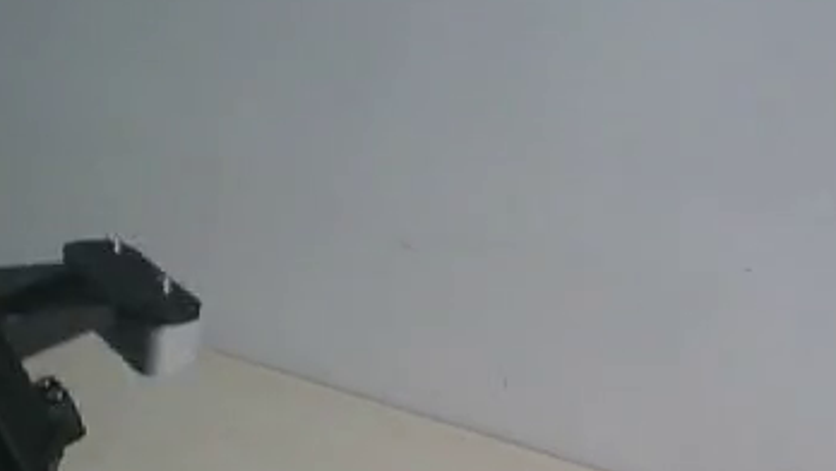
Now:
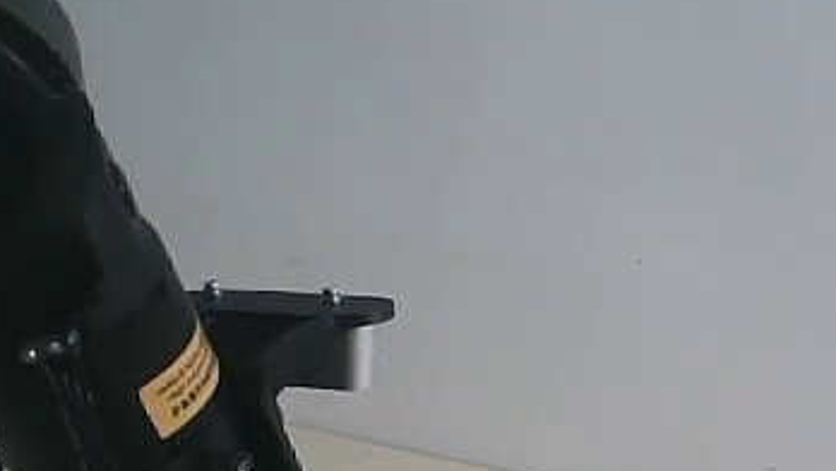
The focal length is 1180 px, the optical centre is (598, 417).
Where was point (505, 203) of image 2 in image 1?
[611, 204]
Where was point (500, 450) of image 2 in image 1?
[583, 447]
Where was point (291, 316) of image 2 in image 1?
moved
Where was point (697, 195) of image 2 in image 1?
[805, 210]
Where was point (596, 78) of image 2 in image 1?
[714, 86]
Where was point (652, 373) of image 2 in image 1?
[742, 383]
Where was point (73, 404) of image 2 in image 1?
moved
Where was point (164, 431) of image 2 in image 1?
moved
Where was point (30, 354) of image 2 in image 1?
moved
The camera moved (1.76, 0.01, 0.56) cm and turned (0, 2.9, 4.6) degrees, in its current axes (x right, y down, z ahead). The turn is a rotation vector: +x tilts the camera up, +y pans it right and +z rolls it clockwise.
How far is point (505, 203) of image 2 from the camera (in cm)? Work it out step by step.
Match in image 1: (611, 204)
Lens distortion: small
With the camera's turn undone = (611, 204) rotated by (0, -2.9, -4.6) degrees = (534, 206)
Parallax in x = 534 - 505 = 29 px
Pixels from centre = 534 - 598 = -64 px
Depth = (focal length * move right - pixels from centre * move ahead) / parallax = (1180 * 1.76 - (-64) * 0.56) / 29 = (2076.8 - (-35.84)) / 29 = 2112.64 / 29 = 72.8 cm
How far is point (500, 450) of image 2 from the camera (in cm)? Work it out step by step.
Match in image 1: (583, 447)
Lens distortion: small
With the camera's turn undone = (583, 447) rotated by (0, -2.9, -4.6) degrees = (526, 451)
Parallax in x = 526 - 500 = 26 px
Pixels from centre = 526 - 598 = -72 px
Depth = (focal length * move right - pixels from centre * move ahead) / parallax = (1180 * 1.76 - (-72) * 0.56) / 26 = (2076.8 - (-40.32)) / 26 = 2117.12 / 26 = 81.4 cm
